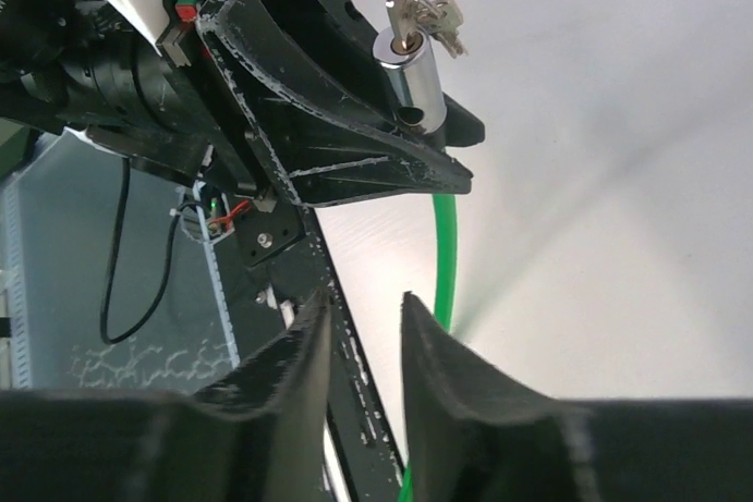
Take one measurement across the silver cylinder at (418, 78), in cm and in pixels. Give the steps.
Real span ≈ 1.7 cm
Opposite edges: (392, 85), (437, 74)
Span in the image = √((437 - 392)² + (85 - 74)²) = 46 px
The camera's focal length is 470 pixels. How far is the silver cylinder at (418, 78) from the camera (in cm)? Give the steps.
Distance from the camera = focal length × real span / span in the image = 470 × 1.7 / 46 = 17.4 cm
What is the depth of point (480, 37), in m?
0.376
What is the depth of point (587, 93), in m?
0.327
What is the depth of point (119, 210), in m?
0.566
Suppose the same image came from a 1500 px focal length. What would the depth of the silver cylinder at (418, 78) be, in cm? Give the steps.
Distance from the camera = focal length × real span / span in the image = 1500 × 1.7 / 46 = 55.4 cm
